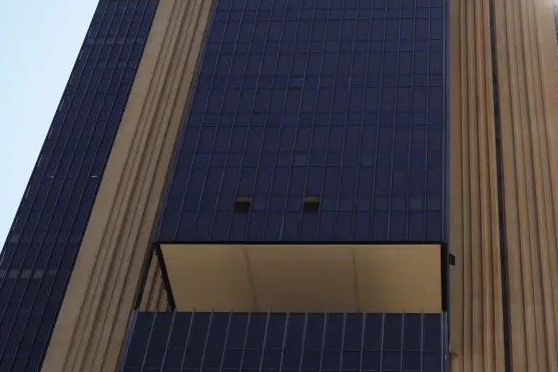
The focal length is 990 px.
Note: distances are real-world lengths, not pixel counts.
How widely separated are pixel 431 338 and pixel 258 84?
81.8ft

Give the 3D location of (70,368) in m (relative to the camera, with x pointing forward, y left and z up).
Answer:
(60.70, 12.28, -10.78)

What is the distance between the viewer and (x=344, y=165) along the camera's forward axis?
6456 centimetres

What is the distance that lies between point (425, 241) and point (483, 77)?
21.0m

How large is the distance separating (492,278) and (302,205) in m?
12.9

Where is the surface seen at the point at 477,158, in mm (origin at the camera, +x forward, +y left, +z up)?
(69419, -14071, 1929)

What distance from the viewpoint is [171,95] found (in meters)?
76.2

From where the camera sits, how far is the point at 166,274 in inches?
2505

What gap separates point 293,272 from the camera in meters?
62.9

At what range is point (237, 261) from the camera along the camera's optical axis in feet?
205

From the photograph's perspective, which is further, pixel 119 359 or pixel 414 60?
pixel 414 60

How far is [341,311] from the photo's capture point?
61.3m

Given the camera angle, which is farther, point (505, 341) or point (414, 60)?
point (414, 60)

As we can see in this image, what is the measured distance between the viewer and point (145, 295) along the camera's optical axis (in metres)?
64.4

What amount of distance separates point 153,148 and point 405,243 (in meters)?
22.1

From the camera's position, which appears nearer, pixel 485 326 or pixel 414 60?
pixel 485 326

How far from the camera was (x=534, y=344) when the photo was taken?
191 feet

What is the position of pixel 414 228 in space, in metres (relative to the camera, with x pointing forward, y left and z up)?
(60.23, -8.26, -2.60)

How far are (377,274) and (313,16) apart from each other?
75.6 ft

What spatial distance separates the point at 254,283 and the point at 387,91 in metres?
16.5

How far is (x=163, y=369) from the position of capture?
5515 cm
